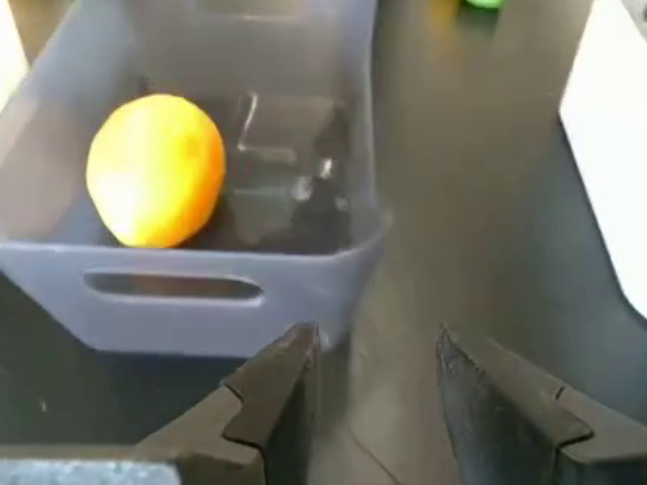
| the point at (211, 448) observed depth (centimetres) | 5.6 |
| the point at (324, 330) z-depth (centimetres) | 18.6 |
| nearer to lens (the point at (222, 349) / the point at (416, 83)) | point at (222, 349) |
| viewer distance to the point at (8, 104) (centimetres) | 18.7 |
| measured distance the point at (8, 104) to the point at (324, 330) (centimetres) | 14.0 |
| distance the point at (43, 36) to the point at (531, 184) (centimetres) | 34.0 |
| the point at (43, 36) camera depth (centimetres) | 36.2 |
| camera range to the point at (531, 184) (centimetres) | 28.5 |
